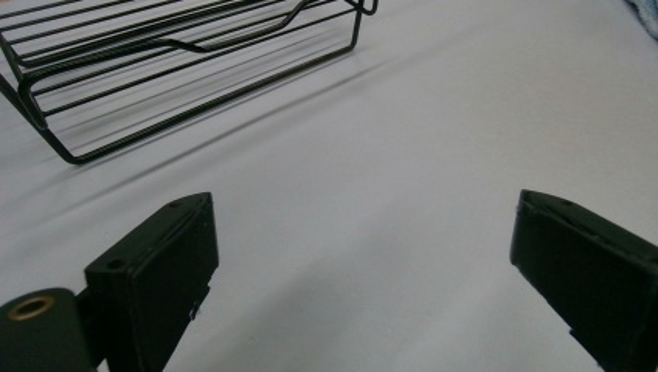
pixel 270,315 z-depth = 13.6 cm
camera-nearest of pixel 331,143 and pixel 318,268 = pixel 318,268
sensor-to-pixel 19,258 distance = 14.4 cm
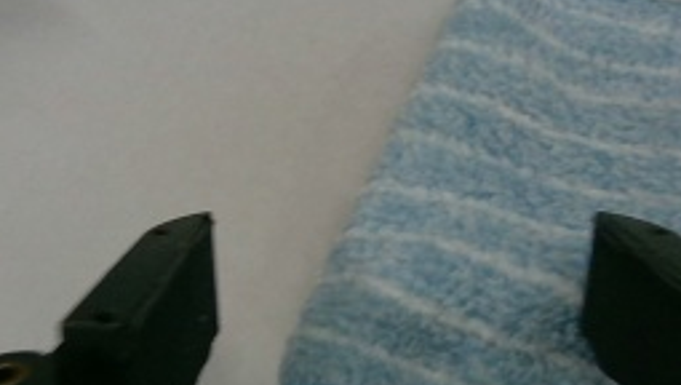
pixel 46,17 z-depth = 22.5 cm
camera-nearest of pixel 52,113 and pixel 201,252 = pixel 201,252
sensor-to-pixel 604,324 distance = 8.9 cm
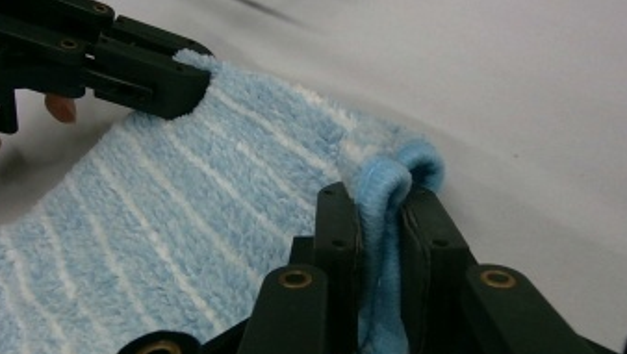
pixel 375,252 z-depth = 8.3 cm
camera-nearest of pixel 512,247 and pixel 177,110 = pixel 512,247
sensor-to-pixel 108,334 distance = 9.7 cm
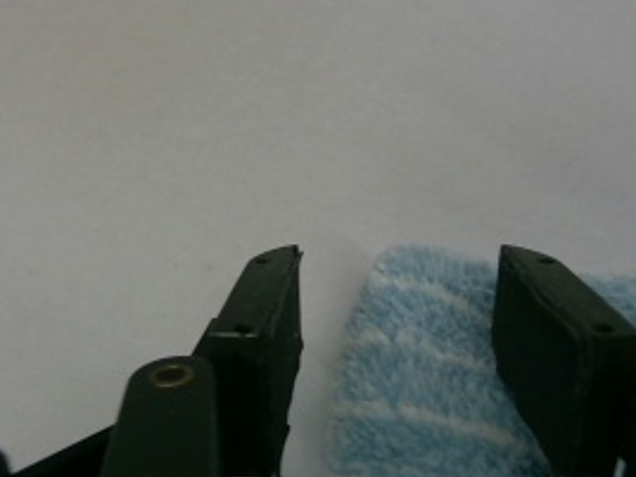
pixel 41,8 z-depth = 19.3 cm
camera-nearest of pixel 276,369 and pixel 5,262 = pixel 276,369
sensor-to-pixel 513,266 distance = 8.6 cm
